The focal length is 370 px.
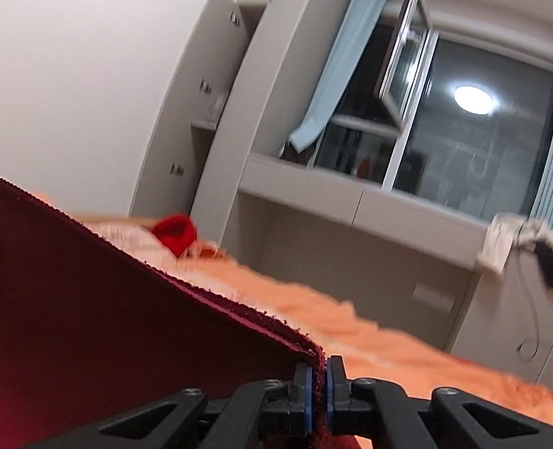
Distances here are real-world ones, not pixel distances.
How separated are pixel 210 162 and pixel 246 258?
2.103 ft

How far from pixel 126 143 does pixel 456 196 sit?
2092 millimetres

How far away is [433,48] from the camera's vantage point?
230.9cm

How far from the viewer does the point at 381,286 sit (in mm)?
2183

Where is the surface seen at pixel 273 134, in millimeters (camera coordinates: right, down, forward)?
(-27, -540, 2208)

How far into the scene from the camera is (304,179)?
1920 mm

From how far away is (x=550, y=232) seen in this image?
1.474m

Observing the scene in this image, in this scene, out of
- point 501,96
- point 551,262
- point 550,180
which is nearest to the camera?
point 551,262

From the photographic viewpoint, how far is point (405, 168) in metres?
2.459

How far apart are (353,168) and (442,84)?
920mm

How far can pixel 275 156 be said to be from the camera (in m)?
2.277

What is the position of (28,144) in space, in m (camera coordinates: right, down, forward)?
(-1.186, -0.419, 1.476)

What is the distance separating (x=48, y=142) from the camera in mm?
1566

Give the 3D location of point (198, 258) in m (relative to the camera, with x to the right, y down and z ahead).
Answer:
(-0.289, 0.123, 1.373)

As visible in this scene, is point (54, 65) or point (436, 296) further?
point (436, 296)

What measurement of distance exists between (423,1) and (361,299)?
77.81 inches

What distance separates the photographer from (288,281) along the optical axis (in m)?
2.443

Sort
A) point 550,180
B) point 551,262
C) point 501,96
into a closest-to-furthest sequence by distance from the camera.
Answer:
point 551,262 < point 550,180 < point 501,96

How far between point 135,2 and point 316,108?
128.7 cm

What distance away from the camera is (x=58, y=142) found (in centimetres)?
162.0

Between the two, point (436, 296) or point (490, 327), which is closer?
point (490, 327)

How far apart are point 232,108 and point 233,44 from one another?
1.979ft
